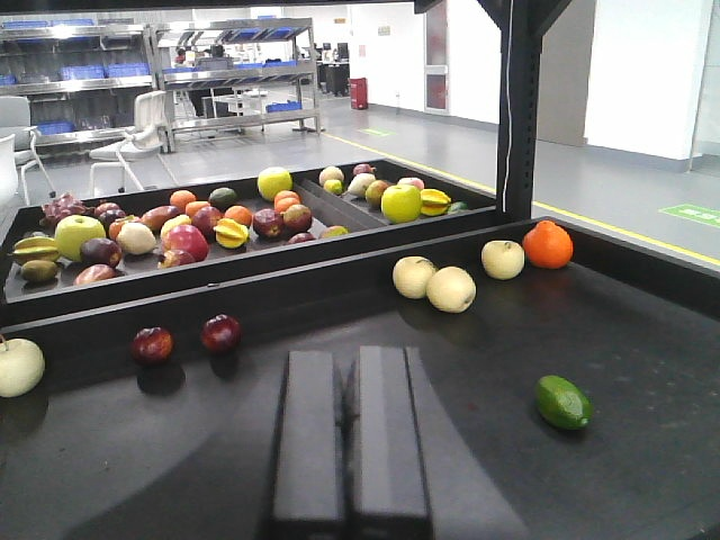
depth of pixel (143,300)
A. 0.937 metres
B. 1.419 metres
A

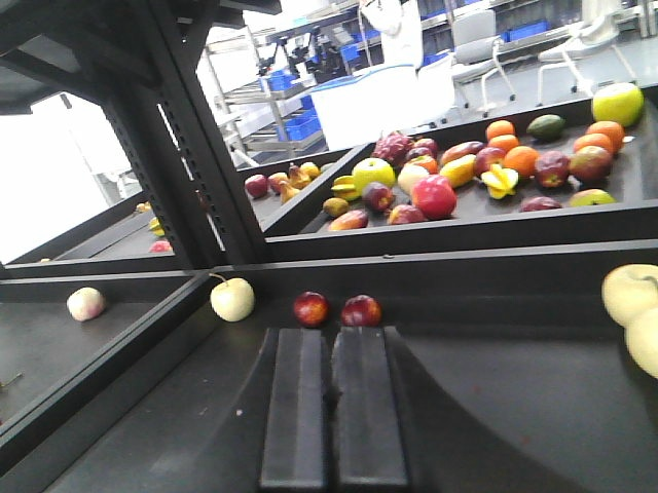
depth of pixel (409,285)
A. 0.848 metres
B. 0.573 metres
A

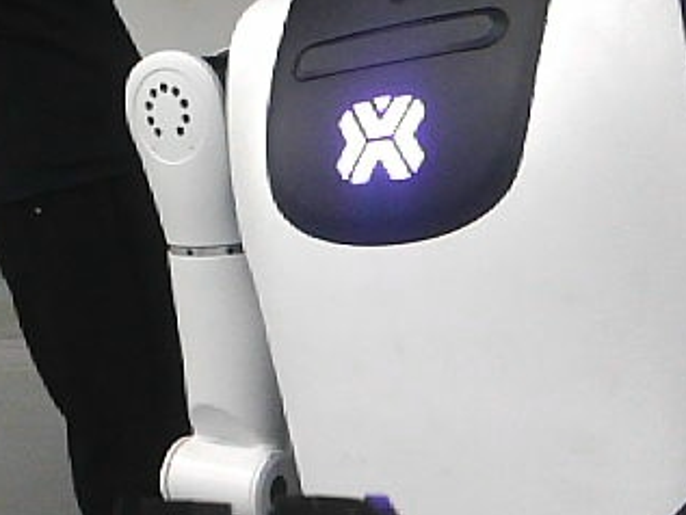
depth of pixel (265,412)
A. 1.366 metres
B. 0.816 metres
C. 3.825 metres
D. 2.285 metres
B

